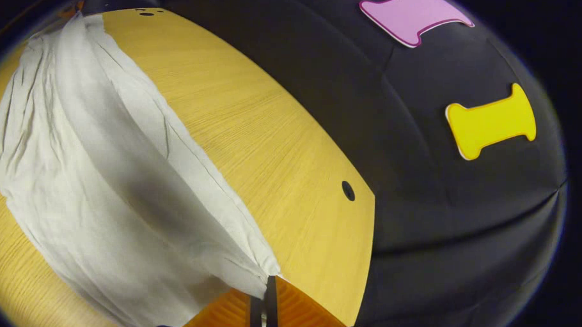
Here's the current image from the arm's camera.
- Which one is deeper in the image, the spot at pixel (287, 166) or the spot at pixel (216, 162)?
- The spot at pixel (287, 166)
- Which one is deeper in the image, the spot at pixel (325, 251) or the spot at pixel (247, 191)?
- The spot at pixel (325, 251)
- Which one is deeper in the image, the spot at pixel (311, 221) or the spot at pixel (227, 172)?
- The spot at pixel (311, 221)
